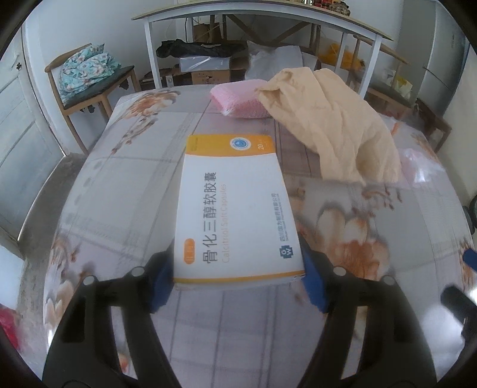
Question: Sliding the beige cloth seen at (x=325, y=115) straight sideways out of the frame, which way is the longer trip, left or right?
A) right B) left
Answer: B) left

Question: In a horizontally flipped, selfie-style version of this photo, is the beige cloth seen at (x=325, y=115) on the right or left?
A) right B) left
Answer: B) left

